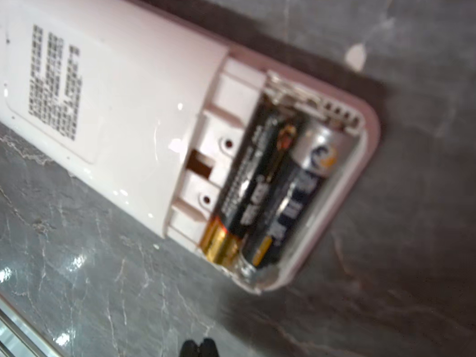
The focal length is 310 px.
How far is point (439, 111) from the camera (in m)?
0.062
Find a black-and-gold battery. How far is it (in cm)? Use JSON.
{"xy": [273, 129], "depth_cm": 6.6}
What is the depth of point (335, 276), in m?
0.082
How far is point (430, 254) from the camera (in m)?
0.070
